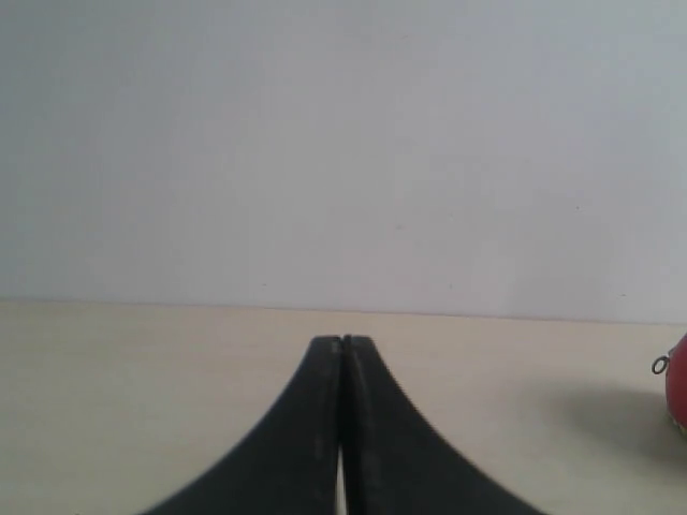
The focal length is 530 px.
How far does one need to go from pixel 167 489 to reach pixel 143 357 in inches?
7.64

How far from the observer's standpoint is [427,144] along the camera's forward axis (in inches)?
25.13

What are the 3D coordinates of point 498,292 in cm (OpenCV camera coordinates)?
(21.3, 7.9, 71.6)

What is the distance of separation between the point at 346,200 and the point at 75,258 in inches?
13.32

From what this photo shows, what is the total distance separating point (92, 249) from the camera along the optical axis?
649mm

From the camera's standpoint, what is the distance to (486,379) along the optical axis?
1.887 ft

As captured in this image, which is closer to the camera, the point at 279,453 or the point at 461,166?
the point at 279,453

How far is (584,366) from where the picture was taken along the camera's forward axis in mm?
617

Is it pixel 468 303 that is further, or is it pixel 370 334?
pixel 468 303

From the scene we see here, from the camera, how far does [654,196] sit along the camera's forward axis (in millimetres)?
683

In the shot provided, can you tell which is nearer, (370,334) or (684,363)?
(684,363)

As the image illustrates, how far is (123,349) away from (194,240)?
151mm

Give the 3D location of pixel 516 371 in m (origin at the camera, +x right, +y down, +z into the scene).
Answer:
(0.196, 0.155, 0.595)

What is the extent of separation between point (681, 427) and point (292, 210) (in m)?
0.46

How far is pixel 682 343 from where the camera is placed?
515 mm

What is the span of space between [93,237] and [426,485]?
65.8 centimetres

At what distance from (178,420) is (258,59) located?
0.38m

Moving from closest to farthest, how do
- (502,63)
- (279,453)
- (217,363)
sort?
(279,453) → (217,363) → (502,63)

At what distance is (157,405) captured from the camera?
48.8cm

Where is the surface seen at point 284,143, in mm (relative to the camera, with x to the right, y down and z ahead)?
(-66, -107, 623)

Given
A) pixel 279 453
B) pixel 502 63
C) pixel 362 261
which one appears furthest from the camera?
pixel 362 261

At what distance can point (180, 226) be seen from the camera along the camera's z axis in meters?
0.65

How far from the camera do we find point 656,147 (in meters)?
0.66
